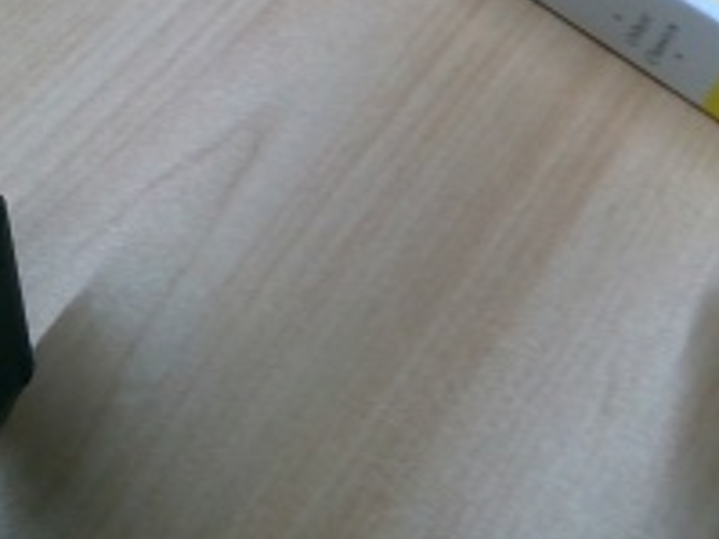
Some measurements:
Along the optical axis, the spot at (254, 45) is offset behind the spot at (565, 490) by 0.8 inches.
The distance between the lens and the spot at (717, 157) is 4.3 inches.
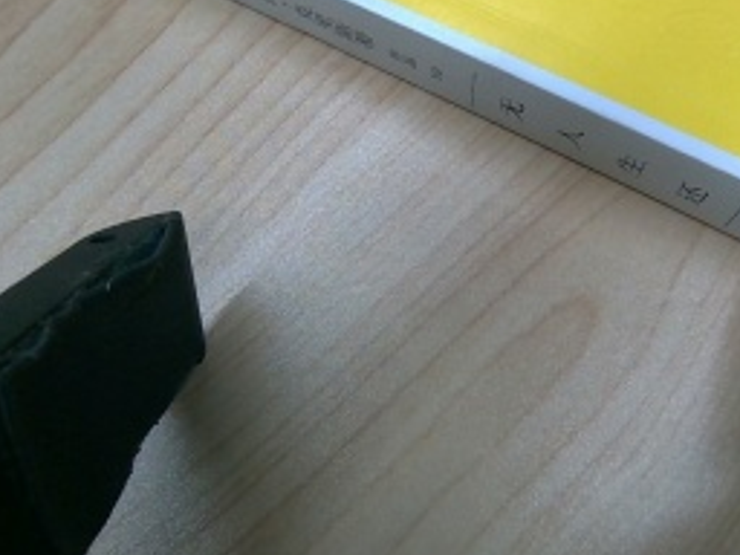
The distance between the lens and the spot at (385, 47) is 4.2 inches.
